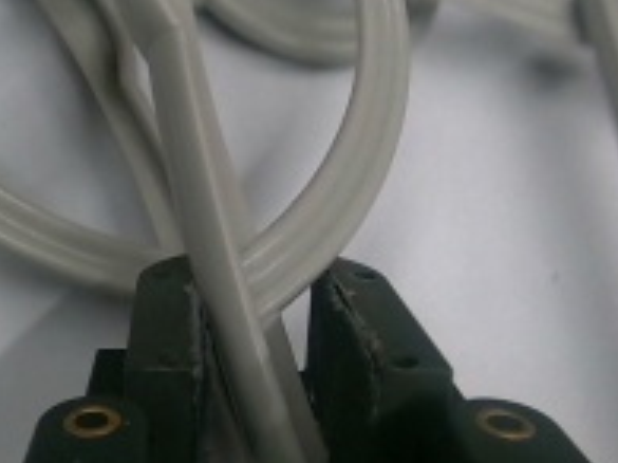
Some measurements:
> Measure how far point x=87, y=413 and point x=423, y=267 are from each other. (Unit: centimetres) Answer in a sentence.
It comes to 8.9cm.
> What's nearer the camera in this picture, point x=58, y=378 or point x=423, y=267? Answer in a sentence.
Point x=58, y=378 is the nearer one.
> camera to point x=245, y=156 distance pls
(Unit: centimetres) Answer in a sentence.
That's 14.2cm.
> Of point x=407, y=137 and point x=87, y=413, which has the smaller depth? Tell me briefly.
Point x=87, y=413, it seems.
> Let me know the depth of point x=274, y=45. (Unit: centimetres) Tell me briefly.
Looks like 15.0cm.
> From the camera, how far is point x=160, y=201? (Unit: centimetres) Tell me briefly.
Approximately 12.8cm.
